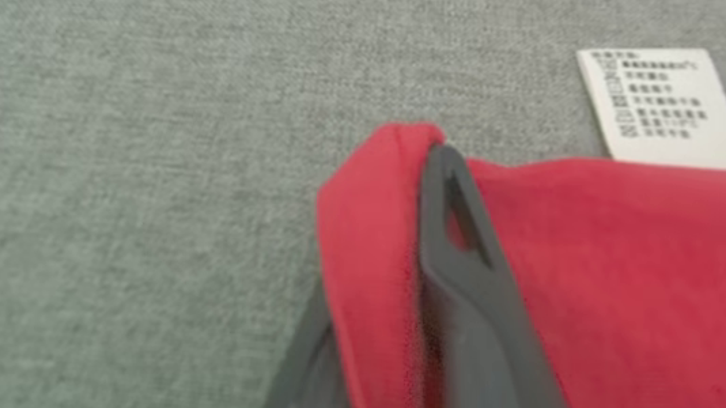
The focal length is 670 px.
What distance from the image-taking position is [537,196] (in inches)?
4.19

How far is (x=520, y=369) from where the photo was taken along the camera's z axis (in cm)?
6.9

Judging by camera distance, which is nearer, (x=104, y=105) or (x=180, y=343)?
(x=180, y=343)

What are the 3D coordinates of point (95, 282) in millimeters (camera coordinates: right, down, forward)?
(-38, 11, 97)

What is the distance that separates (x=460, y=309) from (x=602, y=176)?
47 millimetres

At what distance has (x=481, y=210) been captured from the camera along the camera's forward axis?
9.3 centimetres

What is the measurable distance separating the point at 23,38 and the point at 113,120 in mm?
28

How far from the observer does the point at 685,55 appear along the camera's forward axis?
0.128 metres

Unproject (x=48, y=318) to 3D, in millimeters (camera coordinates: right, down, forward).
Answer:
(-43, 16, 93)

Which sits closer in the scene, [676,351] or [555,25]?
[676,351]

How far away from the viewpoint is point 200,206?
104 mm

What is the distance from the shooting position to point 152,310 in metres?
0.095

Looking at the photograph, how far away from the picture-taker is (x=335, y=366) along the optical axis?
7.3 cm

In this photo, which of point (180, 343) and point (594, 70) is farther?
point (594, 70)

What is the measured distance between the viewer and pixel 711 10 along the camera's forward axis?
0.452 ft

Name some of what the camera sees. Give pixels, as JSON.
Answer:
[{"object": "red hem", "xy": [369, 242]}]

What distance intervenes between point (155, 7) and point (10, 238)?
0.053 m
